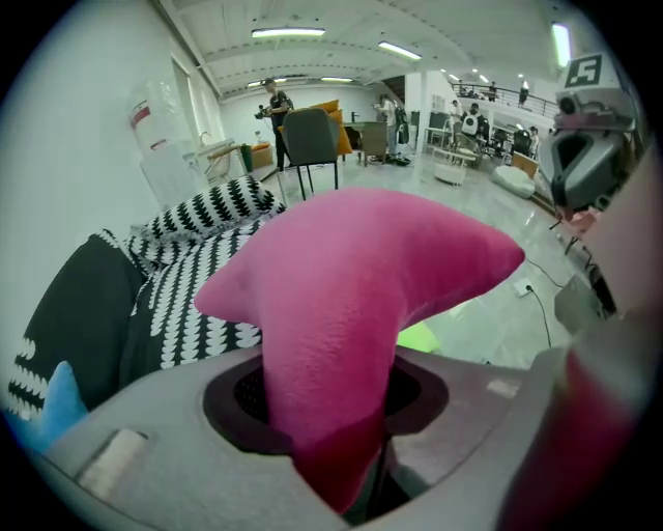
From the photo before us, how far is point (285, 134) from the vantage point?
1.008 meters

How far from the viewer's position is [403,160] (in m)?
2.623

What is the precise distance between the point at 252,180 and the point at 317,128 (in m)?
0.901

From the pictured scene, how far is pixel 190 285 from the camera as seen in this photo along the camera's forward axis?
1.131 ft

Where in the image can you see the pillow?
[352,291]

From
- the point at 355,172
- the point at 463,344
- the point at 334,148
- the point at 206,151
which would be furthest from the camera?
the point at 355,172

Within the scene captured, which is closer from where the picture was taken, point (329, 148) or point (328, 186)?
point (329, 148)

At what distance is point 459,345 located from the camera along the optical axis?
0.463m

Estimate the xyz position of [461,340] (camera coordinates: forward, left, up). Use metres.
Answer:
(0.474, -0.509, -0.307)

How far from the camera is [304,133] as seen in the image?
100.1 cm

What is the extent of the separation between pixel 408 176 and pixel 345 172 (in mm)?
1015

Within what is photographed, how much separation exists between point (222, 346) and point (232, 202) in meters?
0.444

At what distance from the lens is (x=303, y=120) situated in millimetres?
912

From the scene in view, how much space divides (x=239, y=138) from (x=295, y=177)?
358.6 centimetres

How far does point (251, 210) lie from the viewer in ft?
1.664

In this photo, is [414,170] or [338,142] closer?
[338,142]

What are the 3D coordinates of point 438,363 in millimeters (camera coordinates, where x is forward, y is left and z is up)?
(61, -53, -50)

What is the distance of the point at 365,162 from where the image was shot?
2601 mm
